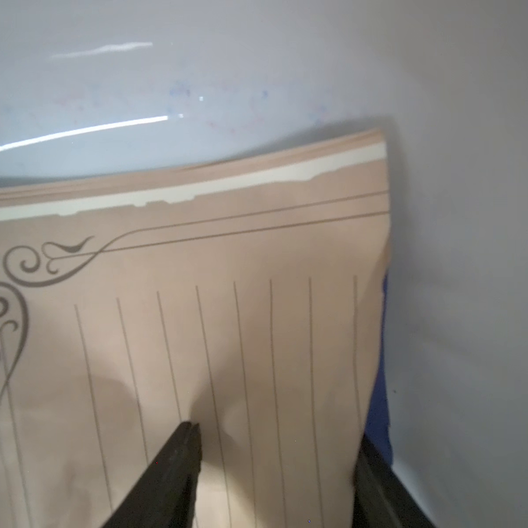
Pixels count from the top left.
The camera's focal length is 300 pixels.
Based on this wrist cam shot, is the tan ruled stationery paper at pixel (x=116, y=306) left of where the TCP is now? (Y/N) Y
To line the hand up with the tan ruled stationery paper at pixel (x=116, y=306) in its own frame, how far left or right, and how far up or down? left: 1.7 in / up: 1.6 in
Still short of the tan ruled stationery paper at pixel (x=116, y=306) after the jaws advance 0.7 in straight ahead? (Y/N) N
